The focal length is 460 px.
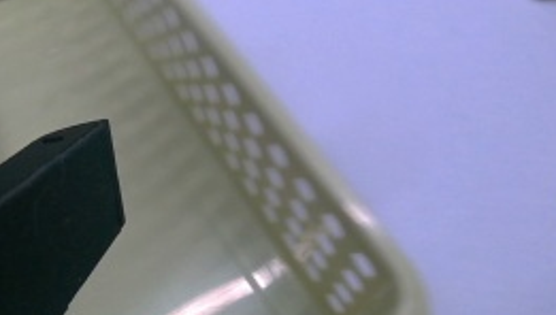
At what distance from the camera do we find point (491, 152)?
0.241 meters

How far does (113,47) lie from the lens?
0.262 m

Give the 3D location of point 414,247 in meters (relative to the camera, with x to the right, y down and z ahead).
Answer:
(0.064, 0.042, 0.213)

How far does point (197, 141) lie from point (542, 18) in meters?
0.241

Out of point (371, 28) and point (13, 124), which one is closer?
point (13, 124)

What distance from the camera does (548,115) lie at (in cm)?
25.6

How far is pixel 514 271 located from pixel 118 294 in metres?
0.177

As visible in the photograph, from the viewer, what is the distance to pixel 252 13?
28.3 centimetres

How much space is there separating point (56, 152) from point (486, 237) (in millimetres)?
201

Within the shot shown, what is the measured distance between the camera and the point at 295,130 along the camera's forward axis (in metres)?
0.146

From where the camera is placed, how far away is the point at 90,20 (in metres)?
0.271

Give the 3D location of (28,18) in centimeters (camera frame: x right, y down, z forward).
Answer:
(-14.0, -7.9, 27.0)

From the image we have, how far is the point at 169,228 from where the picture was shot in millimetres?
211

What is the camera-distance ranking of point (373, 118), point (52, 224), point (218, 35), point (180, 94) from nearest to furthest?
1. point (52, 224)
2. point (218, 35)
3. point (180, 94)
4. point (373, 118)

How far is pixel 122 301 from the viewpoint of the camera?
0.637ft

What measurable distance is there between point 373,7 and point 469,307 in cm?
18.9

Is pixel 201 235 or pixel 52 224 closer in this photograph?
pixel 52 224

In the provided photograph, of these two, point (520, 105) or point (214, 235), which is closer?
point (214, 235)

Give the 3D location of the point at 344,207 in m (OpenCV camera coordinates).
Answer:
(0.020, 0.015, 0.135)

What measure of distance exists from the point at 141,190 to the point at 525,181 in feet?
0.633

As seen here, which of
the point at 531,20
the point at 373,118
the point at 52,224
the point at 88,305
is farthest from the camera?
the point at 531,20

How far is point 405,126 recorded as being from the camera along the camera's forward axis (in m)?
0.247

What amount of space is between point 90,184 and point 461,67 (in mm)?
246
